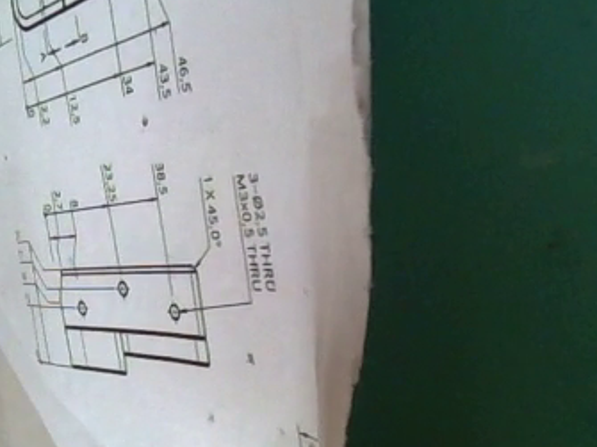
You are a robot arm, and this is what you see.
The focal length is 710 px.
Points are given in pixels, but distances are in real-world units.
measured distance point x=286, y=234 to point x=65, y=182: 62 millimeters
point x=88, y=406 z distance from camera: 146 millimeters
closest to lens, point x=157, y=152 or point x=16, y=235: Point x=157, y=152
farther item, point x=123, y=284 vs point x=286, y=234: Point x=123, y=284
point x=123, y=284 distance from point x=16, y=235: 45 millimeters
